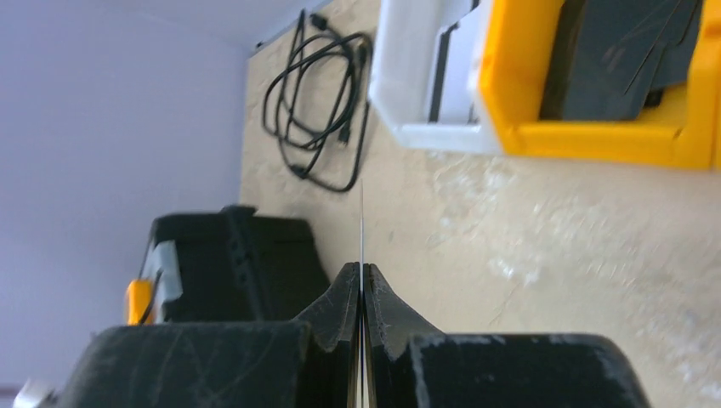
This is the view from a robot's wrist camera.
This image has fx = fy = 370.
From the viewpoint of this photo, the spot at (97, 103) is 63.8 cm away.
The 3D distance between the spot at (100, 81) and the spot at (97, 103) comes to 3.9 cm.
In this photo, of the spot at (255, 118) and the spot at (446, 63), the more distant one is the spot at (255, 118).
